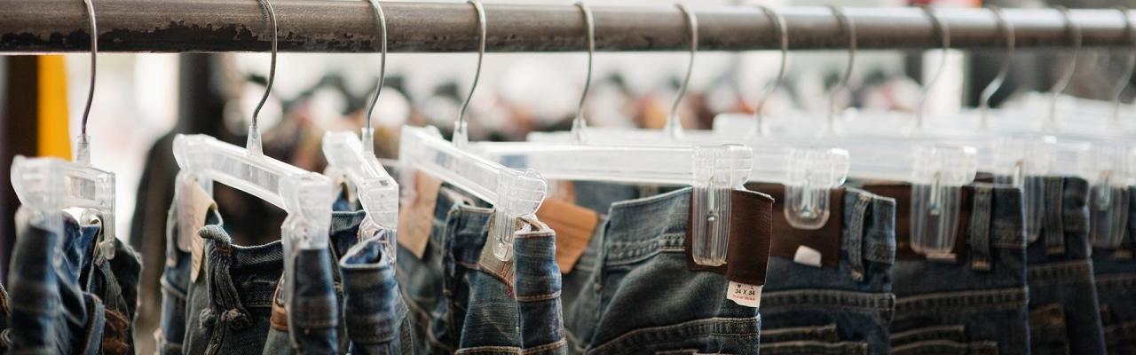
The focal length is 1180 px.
distance from camera to the hanger clip seen at 716,198 (cm): 84
the belt loop seen at 856,237 ↔ the point at 295,33 distance (cm): 45
camera-to-belt loop seen at 856,237 distance (cm): 91
distance between the hanger clip seen at 716,198 and the point at 623,240 (cm): 11
deeper of the point at 623,240 and the point at 56,25: point at 623,240
direct distance the point at 460,26–the point at 56,25 (cm): 28
range to the point at 295,33 (cm): 81
